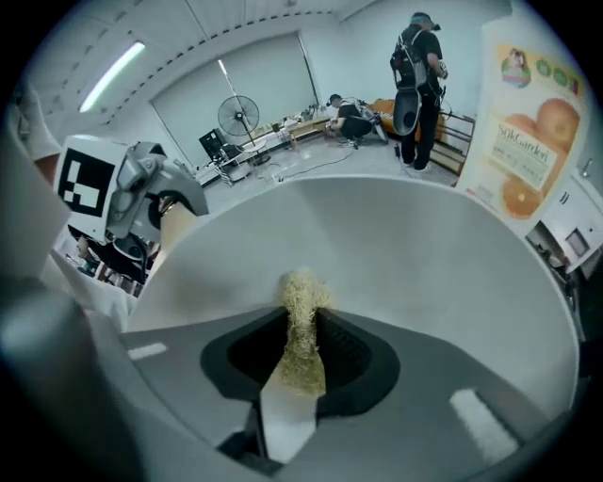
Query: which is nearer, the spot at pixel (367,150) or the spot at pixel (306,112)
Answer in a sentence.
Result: For the spot at pixel (367,150) versus the spot at pixel (306,112), closer to the camera is the spot at pixel (367,150).
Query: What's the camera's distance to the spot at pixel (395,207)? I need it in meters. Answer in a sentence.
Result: From the viewpoint of this photo, the spot at pixel (395,207) is 0.08m away.
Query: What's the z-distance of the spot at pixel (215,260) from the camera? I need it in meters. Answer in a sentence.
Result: The range from the camera to the spot at pixel (215,260) is 0.12m.
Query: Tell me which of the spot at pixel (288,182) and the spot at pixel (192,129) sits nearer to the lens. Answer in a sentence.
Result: Of the spot at pixel (288,182) and the spot at pixel (192,129), the shallower in depth is the spot at pixel (288,182).
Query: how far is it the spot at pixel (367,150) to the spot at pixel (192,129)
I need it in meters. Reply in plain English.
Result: Straight-line distance, the spot at pixel (367,150) to the spot at pixel (192,129): 3.48m.
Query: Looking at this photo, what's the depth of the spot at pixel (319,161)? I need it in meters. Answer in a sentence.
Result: Measured from the camera, the spot at pixel (319,161) is 2.07m away.
